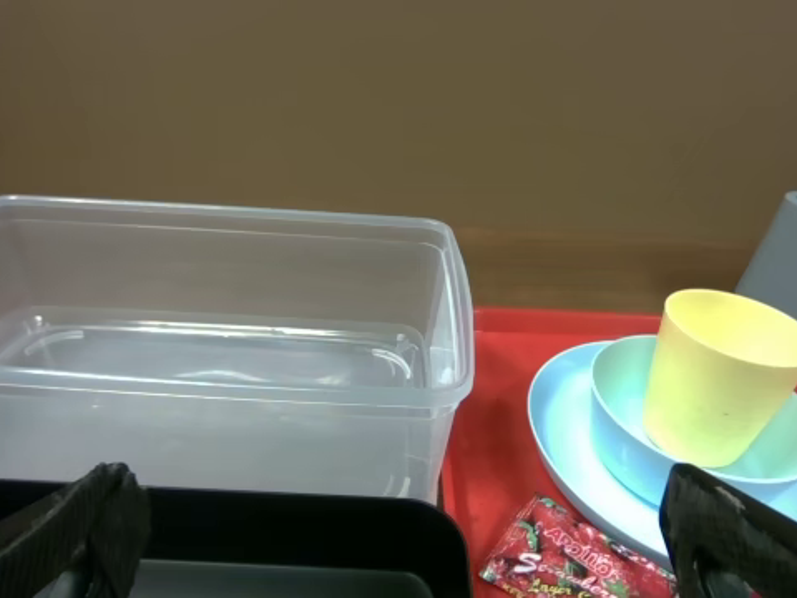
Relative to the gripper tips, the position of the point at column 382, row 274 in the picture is higher.
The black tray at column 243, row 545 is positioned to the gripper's left.
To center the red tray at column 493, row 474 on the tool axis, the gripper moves 5.1 cm right and 15.3 cm down.
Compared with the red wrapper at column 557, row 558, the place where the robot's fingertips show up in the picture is higher.
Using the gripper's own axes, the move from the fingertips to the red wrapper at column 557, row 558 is 7.5 cm right, 15.7 cm down and 11.0 cm forward.
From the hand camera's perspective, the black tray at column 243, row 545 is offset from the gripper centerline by 13.8 cm down.
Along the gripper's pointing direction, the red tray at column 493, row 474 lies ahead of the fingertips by 16.3 cm.
